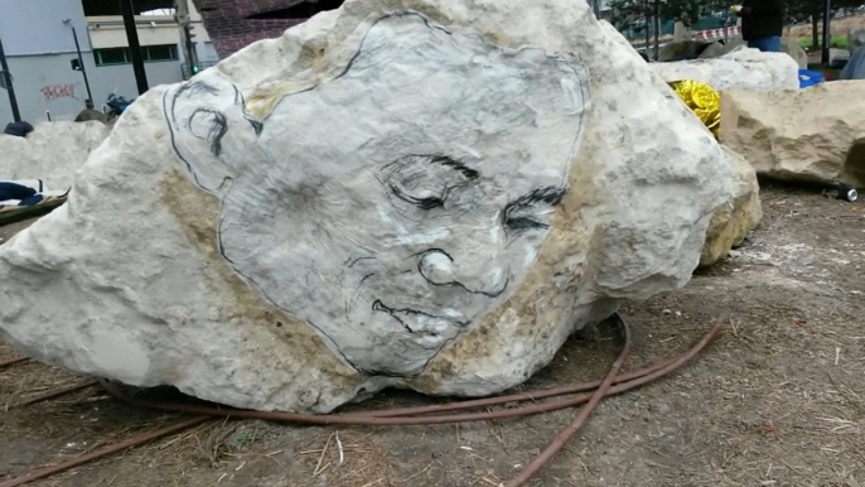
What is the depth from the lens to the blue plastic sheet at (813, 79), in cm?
752.3
